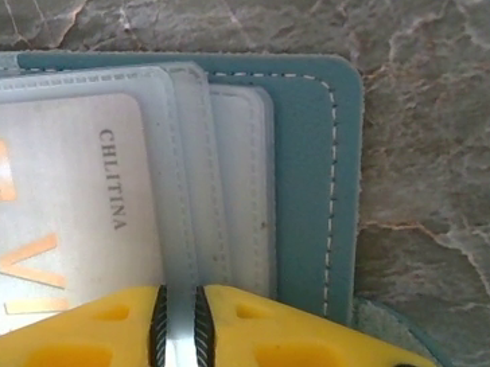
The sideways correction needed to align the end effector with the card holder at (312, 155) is 1.9 cm to the right.
